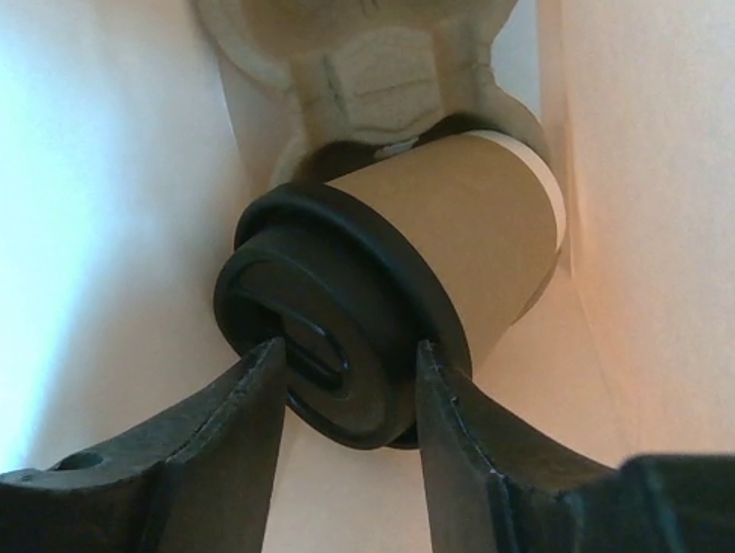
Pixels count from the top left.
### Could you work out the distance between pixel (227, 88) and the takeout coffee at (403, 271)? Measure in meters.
0.111 meters

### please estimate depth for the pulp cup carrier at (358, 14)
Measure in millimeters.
208 millimeters

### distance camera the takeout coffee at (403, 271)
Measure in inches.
6.2 inches

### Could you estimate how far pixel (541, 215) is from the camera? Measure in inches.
8.3 inches

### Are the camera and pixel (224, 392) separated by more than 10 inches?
no

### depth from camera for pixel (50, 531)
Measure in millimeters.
47 millimeters

